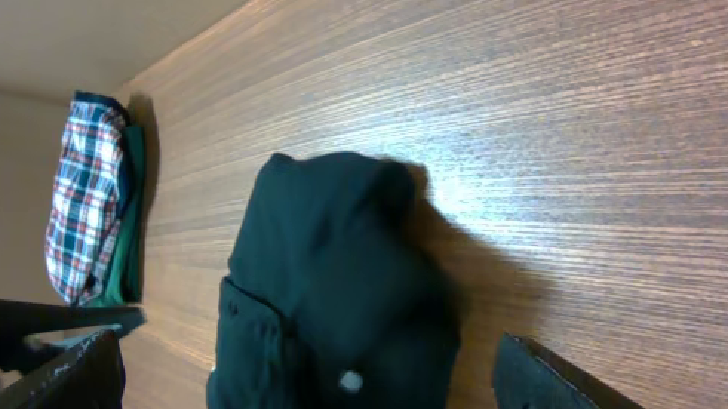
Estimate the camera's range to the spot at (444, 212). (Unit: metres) 0.296 metres or so.
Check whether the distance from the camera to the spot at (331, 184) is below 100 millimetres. No
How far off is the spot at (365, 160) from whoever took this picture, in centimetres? 29.9 centimetres, roughly.
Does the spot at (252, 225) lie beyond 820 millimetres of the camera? No
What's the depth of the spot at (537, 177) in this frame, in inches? Around 10.2 inches.
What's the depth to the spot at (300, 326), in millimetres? Its depth is about 290 millimetres.
